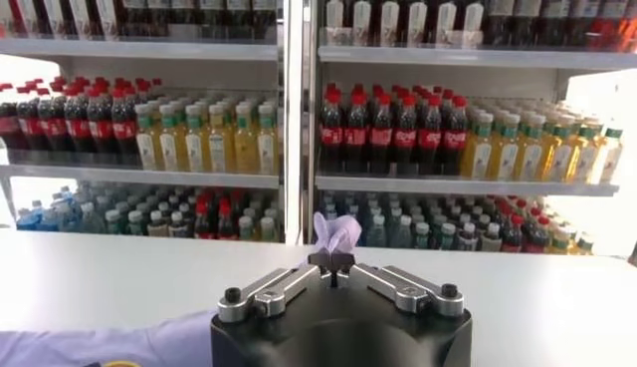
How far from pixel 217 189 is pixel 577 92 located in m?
1.354

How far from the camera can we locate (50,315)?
30.9cm

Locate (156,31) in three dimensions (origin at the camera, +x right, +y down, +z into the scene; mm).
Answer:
(-463, -430, 908)

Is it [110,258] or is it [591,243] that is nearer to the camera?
[110,258]

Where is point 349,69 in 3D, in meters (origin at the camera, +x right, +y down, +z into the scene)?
(0.102, -0.422, 1.190)

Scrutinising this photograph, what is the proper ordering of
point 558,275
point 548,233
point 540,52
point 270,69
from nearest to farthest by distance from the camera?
1. point 558,275
2. point 540,52
3. point 548,233
4. point 270,69

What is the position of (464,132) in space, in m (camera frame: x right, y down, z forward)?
(0.403, -0.149, 0.920)

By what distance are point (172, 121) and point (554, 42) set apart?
1.102 metres

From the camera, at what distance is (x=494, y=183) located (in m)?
0.935

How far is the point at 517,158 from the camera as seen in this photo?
3.091ft

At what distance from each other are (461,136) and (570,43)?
38.0cm

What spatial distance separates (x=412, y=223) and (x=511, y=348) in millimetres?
769

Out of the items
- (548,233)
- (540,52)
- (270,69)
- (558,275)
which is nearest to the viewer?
(558,275)

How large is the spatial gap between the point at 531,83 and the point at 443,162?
588 millimetres

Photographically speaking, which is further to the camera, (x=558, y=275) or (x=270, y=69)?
(x=270, y=69)

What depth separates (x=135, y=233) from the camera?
104.9 centimetres

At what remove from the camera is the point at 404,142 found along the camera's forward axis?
93.8 cm

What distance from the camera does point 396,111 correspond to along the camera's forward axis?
94.6 cm

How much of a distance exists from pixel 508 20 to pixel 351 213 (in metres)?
0.703

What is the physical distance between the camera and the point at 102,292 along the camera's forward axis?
34.2cm

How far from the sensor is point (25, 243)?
0.426 m

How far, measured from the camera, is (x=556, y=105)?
111.0 cm

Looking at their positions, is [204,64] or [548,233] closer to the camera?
[548,233]
